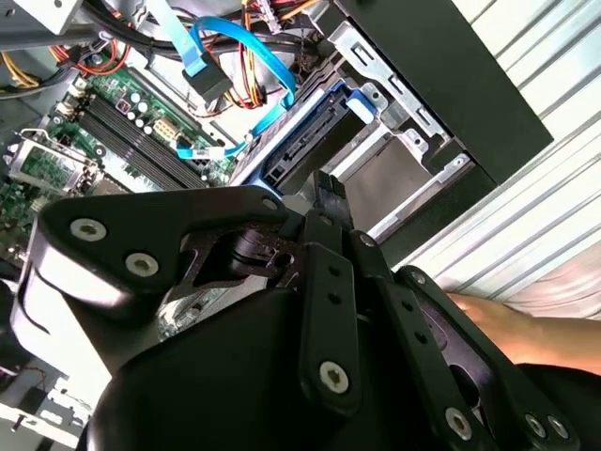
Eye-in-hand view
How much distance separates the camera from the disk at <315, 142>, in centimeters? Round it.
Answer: 22 cm
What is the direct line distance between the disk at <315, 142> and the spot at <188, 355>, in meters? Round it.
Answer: 0.17 m
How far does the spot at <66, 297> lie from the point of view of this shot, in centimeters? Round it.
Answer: 7 cm
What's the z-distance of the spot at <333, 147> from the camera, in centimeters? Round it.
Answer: 22 cm
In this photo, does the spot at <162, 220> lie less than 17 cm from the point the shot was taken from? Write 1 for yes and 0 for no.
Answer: 1
